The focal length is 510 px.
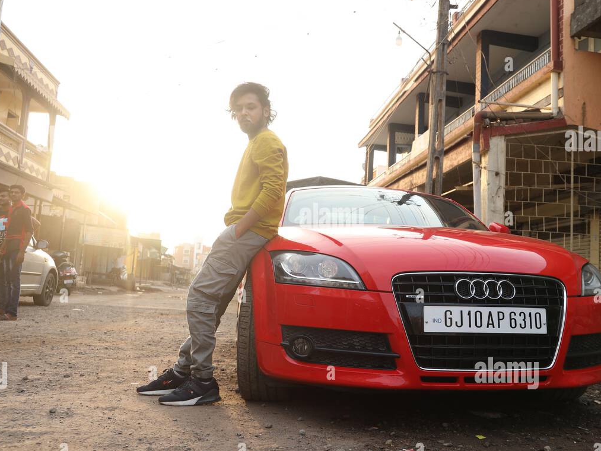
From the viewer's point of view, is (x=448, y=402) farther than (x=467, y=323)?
Yes

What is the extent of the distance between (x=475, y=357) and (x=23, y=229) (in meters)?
6.23

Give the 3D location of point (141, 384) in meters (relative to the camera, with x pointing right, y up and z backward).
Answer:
(-0.99, -0.99, -3.21)

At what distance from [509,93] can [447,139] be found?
211 cm

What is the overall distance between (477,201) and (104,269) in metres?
20.2

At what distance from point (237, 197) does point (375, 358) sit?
126 centimetres

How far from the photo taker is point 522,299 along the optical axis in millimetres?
2301

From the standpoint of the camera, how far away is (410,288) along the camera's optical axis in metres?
2.25

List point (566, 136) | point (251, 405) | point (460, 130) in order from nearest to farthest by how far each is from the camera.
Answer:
point (251, 405) < point (566, 136) < point (460, 130)

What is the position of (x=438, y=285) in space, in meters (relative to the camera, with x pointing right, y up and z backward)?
(0.63, -0.27, -2.26)

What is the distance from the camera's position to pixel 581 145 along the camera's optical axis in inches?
336

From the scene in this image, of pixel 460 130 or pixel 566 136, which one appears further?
pixel 460 130

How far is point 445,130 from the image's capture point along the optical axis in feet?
49.2

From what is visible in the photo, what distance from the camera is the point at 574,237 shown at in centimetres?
1031

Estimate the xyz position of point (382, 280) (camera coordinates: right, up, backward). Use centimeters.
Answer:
(37, -25, -226)

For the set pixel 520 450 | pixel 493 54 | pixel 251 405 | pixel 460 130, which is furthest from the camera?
pixel 493 54

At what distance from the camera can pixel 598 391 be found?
330 cm

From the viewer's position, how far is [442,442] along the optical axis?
2112mm

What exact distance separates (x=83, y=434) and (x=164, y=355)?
227cm

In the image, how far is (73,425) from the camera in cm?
225

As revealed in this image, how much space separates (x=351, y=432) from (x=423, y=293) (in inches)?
27.6

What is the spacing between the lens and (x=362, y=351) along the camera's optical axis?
7.29ft
